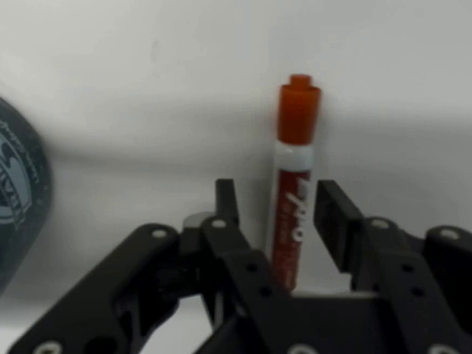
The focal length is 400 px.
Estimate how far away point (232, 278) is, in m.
0.092
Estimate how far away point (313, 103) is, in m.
0.171
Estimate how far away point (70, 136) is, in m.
0.182
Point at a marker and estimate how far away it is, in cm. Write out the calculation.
Location: (298, 103)
Opposite edges: (272, 179), (309, 184)
Size in pixels = √((309 − 272)² + (184 − 179)²) = 37 px
True size ≈ 1.7 cm
Distance from the camera = focal length × true size / size in pixels = 400 × 1.7 / 37 = 18.4 cm
